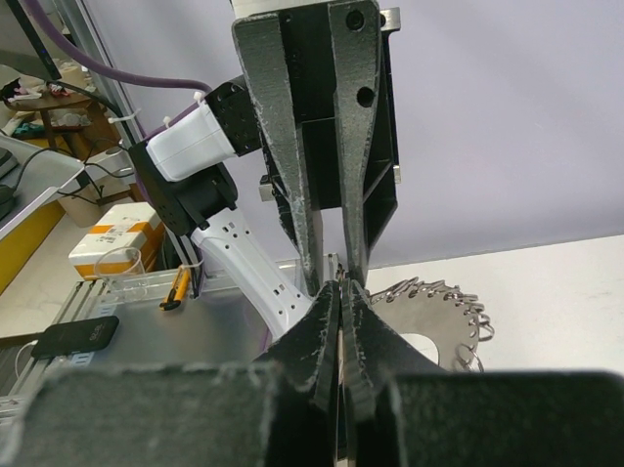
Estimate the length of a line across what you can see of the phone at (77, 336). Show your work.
Physical size: about 15.1 cm
Endpoints: (37, 343), (115, 331)
Size in pixels = sqrt((115 - 37)^2 + (343 - 331)^2) = 79 px
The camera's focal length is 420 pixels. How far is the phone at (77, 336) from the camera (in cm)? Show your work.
Distance from the camera = focal length * physical size / size in pixels = 420 * 15.1 / 79 = 80.3 cm
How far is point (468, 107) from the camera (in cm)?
70.9
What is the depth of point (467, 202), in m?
0.82
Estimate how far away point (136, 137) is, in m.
0.68
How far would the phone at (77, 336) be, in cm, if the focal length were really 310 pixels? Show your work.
Distance from the camera = focal length * physical size / size in pixels = 310 * 15.1 / 79 = 59.3 cm
